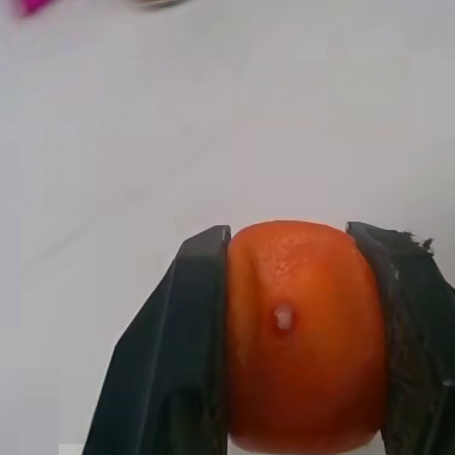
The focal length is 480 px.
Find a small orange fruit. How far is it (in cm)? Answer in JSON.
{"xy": [307, 368], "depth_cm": 7.0}
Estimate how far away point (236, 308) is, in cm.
7.5
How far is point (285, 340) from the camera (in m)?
0.072
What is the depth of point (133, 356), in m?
0.064
